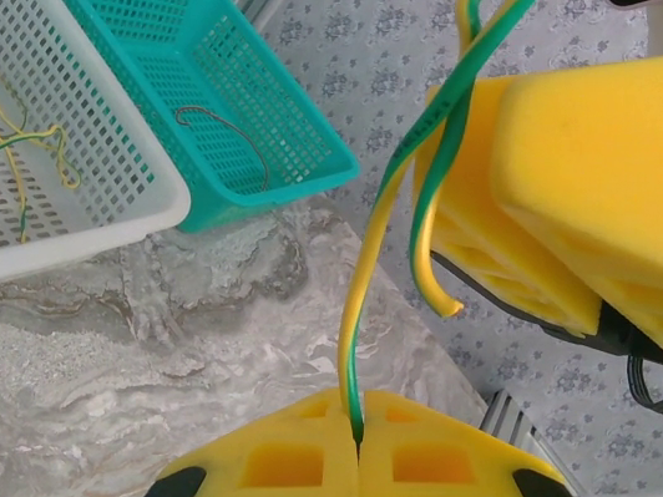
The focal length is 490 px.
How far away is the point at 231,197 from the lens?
43.4 centimetres

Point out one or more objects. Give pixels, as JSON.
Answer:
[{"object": "dark wire", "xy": [244, 136]}, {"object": "yellow-and-green cable", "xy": [376, 234]}]

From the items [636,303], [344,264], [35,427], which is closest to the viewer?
[636,303]

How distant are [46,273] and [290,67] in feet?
1.779

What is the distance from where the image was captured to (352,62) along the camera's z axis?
0.750m

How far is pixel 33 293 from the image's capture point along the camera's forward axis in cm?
38.5

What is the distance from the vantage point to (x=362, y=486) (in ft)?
0.199

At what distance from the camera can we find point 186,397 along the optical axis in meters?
0.416

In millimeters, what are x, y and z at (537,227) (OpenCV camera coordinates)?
(24, -2, 56)

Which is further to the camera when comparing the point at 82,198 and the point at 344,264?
the point at 344,264

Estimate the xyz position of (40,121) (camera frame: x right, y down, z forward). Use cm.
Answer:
(-26.2, -11.5, 44.5)

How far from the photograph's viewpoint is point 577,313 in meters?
0.088

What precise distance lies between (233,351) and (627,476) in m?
0.615

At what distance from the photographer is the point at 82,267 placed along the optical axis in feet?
1.392

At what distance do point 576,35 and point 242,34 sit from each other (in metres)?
0.438

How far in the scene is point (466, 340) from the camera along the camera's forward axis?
0.772 m

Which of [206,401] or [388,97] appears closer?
[206,401]

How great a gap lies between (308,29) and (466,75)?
782mm
